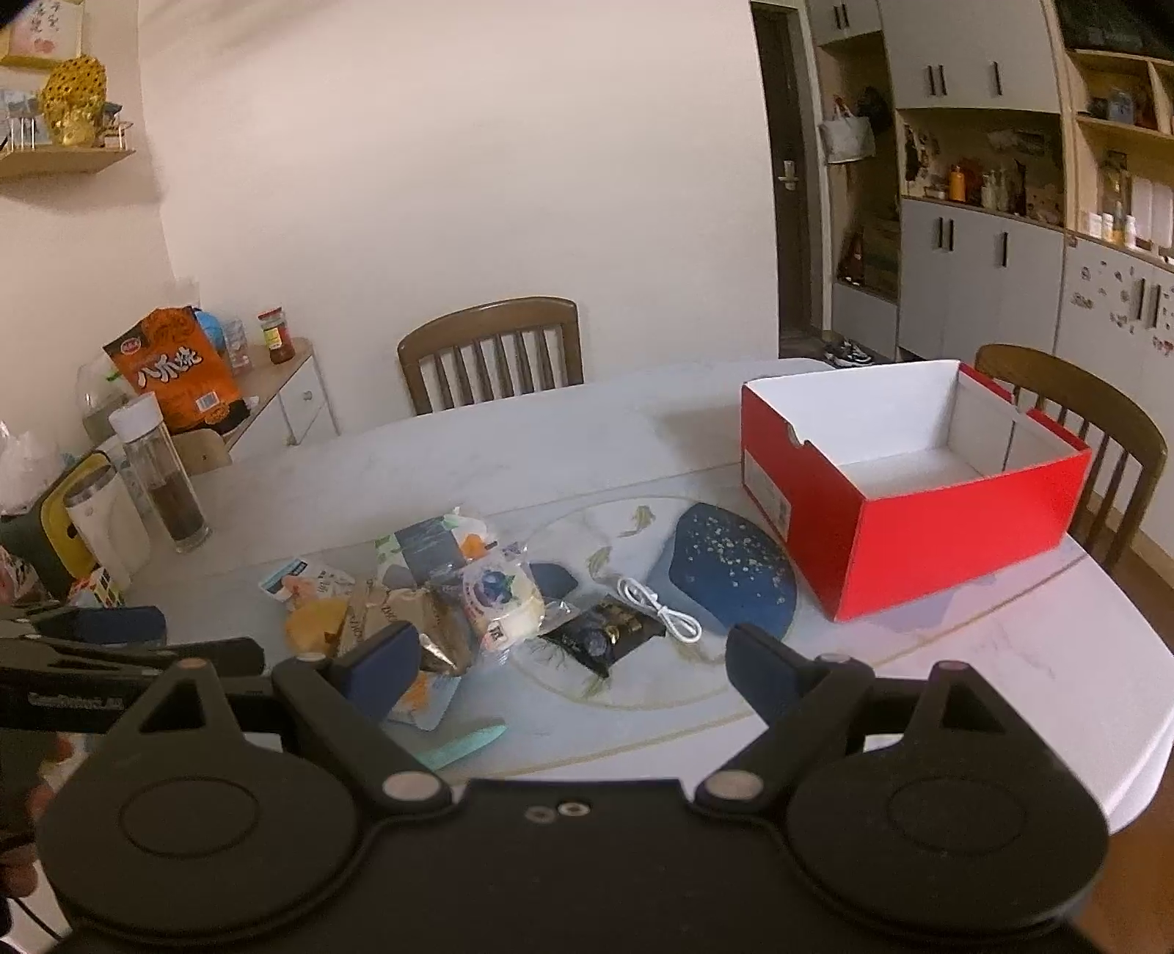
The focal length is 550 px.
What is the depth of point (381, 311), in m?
1.28
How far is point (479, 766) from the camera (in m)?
0.31
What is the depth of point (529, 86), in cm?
104.7
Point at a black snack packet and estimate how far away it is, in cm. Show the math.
Pixel: (613, 627)
Edges: (587, 610), (622, 657)
Size in pixels = √((622 − 587)² + (657 − 610)²) = 59 px
Actual size ≈ 4.1 cm
Depth = focal length × actual size / size in pixels = 550 × 4.1 / 59 = 38.2 cm
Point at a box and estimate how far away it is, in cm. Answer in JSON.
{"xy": [907, 525], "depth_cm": 31.9}
